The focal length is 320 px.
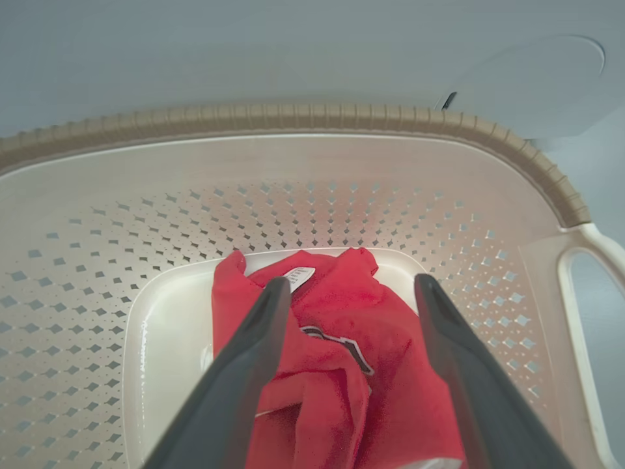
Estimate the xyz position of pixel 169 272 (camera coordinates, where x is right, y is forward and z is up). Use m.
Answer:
(-0.095, 0.227, -0.026)

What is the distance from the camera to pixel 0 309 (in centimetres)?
17.0

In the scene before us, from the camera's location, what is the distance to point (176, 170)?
141mm

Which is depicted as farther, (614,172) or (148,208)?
(614,172)

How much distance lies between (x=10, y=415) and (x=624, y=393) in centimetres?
40.6

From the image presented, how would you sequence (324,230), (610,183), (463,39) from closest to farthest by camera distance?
(463,39)
(324,230)
(610,183)

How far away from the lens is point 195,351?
0.766ft

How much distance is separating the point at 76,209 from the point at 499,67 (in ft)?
0.74

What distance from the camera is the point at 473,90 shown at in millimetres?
180

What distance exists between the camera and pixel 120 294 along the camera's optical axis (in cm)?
22.1

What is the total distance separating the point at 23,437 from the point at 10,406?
0.02 metres

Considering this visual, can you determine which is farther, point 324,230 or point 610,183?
point 610,183

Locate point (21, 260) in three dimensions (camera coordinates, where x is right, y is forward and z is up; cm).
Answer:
(-14.2, 16.6, -1.2)

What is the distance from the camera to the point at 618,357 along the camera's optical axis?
227 mm

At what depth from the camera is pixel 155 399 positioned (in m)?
0.23

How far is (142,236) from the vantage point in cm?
18.8

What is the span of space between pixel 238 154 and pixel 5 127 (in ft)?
0.37

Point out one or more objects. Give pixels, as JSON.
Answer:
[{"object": "clothes", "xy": [336, 352]}]
